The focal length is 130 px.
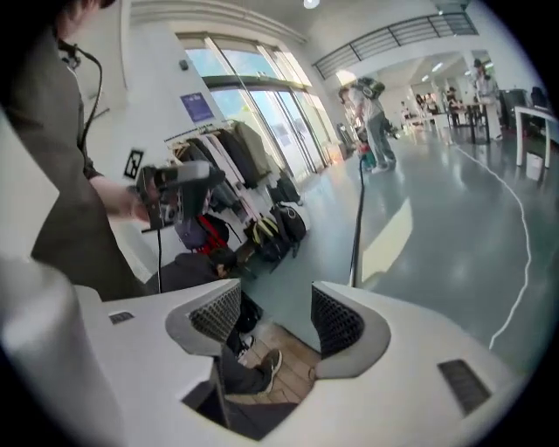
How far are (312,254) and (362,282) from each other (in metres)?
0.519

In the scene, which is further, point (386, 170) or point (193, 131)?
point (386, 170)

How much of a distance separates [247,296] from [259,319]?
0.870 feet

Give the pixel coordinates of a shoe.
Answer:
(274, 360)

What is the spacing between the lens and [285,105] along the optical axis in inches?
102.96

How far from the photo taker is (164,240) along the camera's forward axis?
1052 mm

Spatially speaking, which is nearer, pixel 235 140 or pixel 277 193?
pixel 235 140

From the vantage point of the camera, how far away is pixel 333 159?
11.921 feet

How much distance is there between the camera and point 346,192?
1818 millimetres

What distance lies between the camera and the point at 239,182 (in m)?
1.183

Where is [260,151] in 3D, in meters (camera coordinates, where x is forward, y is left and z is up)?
(1.294, 0.169, 0.719)

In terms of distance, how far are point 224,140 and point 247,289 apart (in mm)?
1443

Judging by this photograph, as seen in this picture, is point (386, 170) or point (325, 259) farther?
point (386, 170)

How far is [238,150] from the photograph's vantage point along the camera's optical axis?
3.786ft

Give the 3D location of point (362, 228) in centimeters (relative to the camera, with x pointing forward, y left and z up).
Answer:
(108.5, -78.7, -7.7)

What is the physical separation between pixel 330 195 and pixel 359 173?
848 mm

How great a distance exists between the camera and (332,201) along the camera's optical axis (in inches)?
71.21

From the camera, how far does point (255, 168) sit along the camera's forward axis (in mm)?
1293
